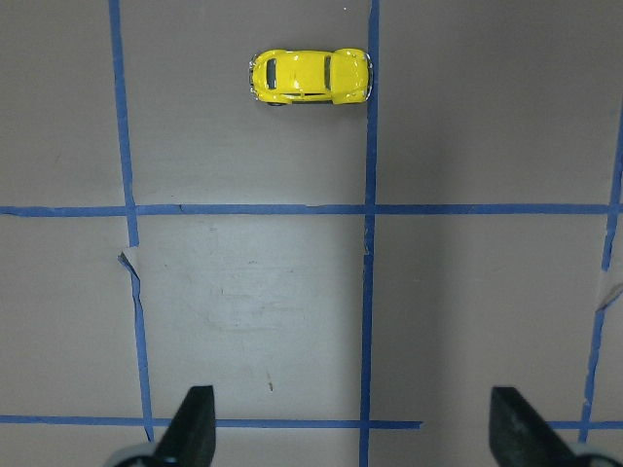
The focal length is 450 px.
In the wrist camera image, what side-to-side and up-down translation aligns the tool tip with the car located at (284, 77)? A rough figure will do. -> Correction is 39 mm to the left and 172 mm up.
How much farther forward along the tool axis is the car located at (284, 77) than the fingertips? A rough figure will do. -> Still 262 mm.
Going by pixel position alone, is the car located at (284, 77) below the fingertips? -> No.
